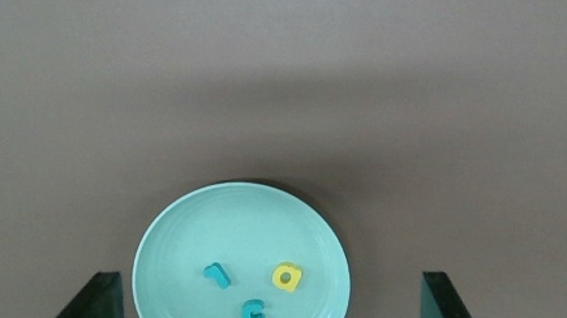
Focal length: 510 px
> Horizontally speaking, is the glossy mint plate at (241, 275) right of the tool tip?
No.
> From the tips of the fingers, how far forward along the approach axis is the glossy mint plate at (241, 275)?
~11.9 in.
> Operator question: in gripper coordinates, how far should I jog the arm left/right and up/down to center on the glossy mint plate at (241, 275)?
2.0 in left; 5.5 in down.
